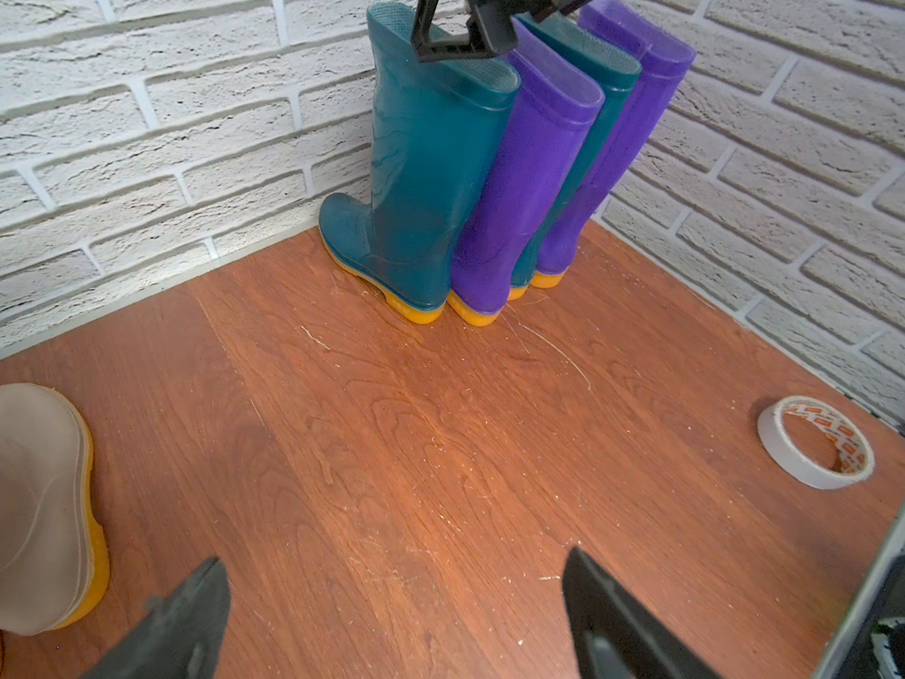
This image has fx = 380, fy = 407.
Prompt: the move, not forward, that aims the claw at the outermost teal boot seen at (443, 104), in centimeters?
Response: 3.5 cm right, 11.4 cm up

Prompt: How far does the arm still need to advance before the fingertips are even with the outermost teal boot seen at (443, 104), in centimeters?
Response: 28.9 cm

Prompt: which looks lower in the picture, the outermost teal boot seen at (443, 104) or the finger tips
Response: the finger tips

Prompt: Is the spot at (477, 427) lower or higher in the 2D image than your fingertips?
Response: higher

